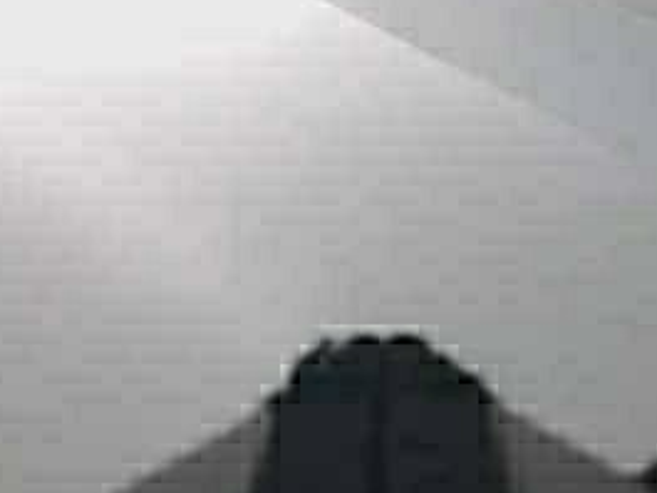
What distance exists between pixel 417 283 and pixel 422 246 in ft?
0.12

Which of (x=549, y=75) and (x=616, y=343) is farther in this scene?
(x=549, y=75)

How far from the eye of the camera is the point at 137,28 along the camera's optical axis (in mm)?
1161

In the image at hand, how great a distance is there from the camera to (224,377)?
0.82 meters

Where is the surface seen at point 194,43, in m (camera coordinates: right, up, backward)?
(-0.094, 0.143, -1.135)

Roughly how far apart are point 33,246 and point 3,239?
22 millimetres

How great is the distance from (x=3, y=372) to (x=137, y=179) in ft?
0.63

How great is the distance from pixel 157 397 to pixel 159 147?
9.91 inches

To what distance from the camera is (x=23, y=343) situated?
853mm

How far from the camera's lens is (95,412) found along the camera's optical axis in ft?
2.62

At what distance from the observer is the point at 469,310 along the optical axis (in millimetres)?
849

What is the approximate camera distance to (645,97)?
0.94 metres

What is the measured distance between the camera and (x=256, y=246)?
0.91 meters

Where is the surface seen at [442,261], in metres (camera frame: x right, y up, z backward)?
(0.064, -0.008, -0.889)

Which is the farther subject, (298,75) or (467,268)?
(298,75)

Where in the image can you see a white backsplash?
[578,38]

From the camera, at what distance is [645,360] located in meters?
0.81

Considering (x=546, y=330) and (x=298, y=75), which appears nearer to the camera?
(x=546, y=330)
